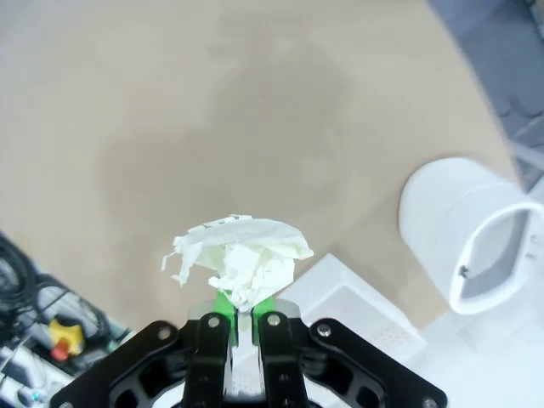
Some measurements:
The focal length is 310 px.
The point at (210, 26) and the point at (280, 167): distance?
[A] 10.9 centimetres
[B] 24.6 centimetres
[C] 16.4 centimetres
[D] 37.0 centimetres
[C] 16.4 centimetres
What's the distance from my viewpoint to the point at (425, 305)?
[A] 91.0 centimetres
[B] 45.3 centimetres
[B] 45.3 centimetres
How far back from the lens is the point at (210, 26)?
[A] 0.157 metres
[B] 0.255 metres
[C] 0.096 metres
[B] 0.255 metres
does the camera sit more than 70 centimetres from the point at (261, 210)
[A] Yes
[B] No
[B] No
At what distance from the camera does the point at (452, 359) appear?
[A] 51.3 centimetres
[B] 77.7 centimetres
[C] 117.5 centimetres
[C] 117.5 centimetres
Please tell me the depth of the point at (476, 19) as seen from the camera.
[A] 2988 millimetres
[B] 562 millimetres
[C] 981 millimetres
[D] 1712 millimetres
[C] 981 millimetres
